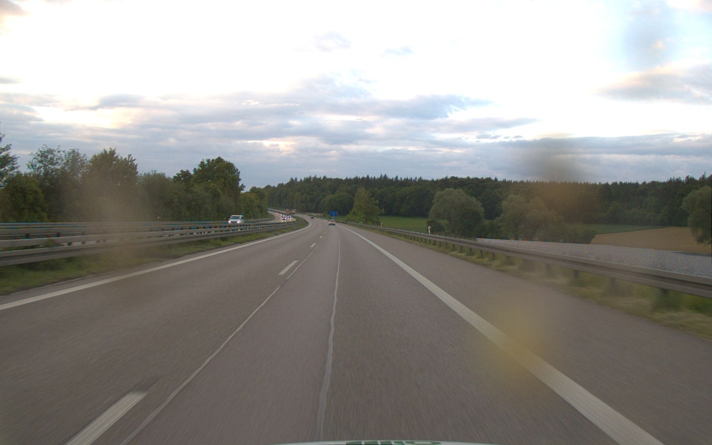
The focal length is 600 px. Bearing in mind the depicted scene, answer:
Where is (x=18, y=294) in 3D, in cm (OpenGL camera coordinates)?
(-676, -141, -1179)

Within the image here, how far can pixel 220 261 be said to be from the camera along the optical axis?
20804mm

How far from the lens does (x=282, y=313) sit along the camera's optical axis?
9.62 meters

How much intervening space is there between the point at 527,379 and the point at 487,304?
5239 millimetres

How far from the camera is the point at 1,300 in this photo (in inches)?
426

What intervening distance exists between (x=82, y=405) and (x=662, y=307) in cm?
923

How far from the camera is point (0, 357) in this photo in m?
6.40

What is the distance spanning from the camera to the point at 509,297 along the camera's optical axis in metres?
12.0

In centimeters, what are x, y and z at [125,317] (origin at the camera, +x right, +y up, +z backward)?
(-357, -141, -904)

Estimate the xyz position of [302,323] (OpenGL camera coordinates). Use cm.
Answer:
(-86, -146, -874)

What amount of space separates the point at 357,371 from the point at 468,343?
2.07 metres

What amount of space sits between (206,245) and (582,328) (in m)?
25.2

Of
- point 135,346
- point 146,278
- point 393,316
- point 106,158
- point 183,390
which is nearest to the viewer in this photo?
point 183,390

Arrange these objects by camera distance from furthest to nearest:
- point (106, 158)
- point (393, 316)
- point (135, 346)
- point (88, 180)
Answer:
point (106, 158) > point (88, 180) > point (393, 316) > point (135, 346)

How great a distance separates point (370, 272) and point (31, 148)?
4978cm

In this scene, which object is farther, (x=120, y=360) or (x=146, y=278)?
(x=146, y=278)

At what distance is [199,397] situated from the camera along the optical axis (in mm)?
5096

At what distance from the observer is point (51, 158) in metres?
56.0

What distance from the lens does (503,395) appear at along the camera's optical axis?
17.3 feet

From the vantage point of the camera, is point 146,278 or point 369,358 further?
point 146,278

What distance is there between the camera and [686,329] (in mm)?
8597

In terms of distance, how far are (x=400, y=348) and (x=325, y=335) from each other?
1233 millimetres
